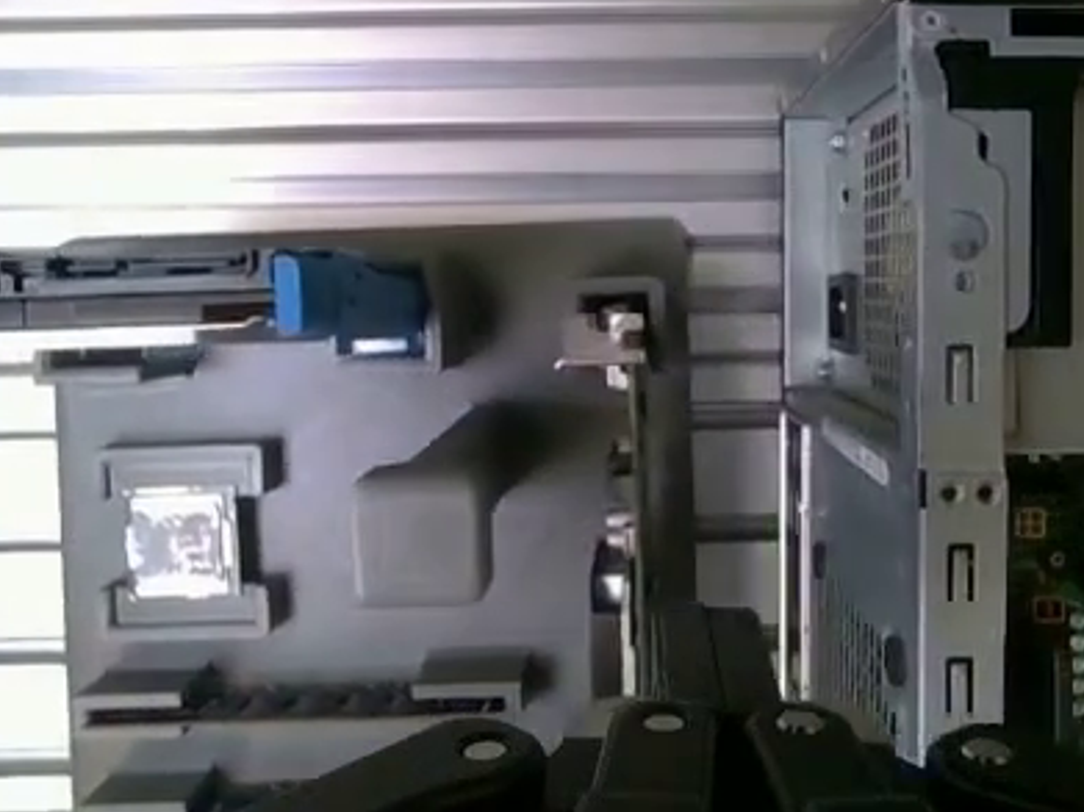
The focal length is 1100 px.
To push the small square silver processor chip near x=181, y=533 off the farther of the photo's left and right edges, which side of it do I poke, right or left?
left
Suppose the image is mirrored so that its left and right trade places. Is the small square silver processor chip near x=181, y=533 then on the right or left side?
right
